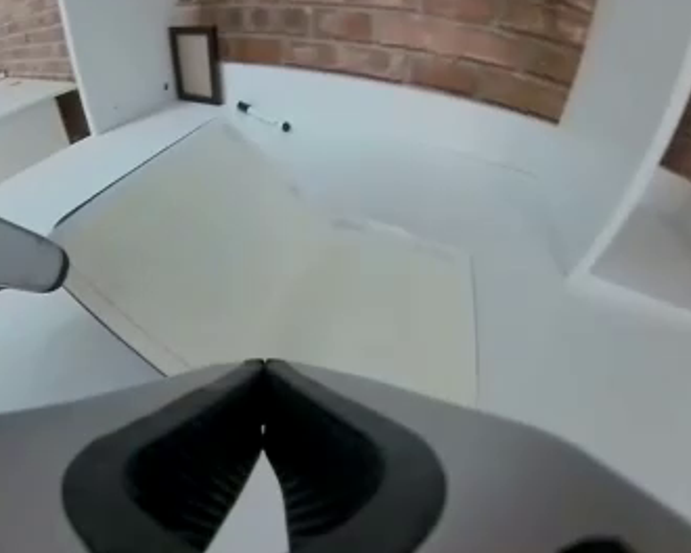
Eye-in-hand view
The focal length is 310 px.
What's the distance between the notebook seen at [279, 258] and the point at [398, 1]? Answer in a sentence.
Going straight from the notebook seen at [279, 258] to the point at [398, 1] covers 45.6 cm.
